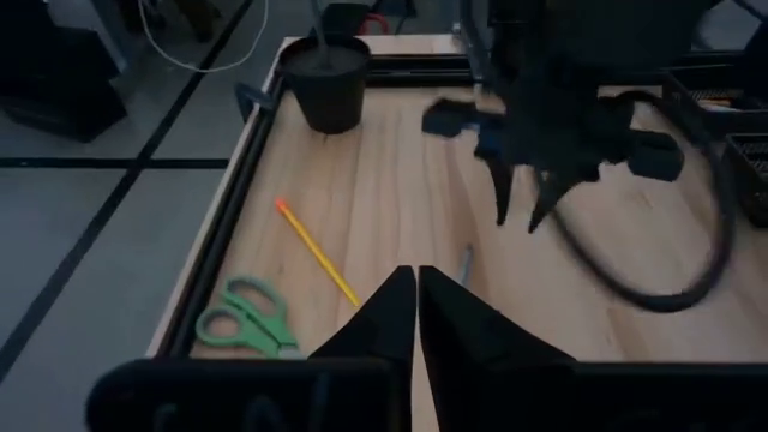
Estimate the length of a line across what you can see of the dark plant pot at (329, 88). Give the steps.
Real size ≈ 10.2 cm
Edges: (284, 76), (364, 89)
Apparent size = √((364 − 284)² + (89 − 76)²) = 81 px
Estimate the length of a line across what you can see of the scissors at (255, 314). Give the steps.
Real size ≈ 6.6 cm
Edges: (248, 347), (263, 280)
Apparent size = √((263 − 248)² + (347 − 280)²) = 69 px
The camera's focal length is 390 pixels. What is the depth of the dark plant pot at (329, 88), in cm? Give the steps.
Depth = focal length × real size / apparent size = 390 × 10.2 / 81 = 49.1 cm
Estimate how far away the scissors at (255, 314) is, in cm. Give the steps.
Depth = focal length × real size / apparent size = 390 × 6.6 / 69 = 37.3 cm
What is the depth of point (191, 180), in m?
1.735
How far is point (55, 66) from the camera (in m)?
1.681
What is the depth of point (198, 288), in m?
0.373
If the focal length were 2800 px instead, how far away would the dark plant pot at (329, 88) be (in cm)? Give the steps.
Depth = focal length × real size / apparent size = 2800 × 10.2 / 81 = 352.6 cm
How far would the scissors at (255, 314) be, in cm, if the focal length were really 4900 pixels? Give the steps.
Depth = focal length × real size / apparent size = 4900 × 6.6 / 69 = 468.7 cm
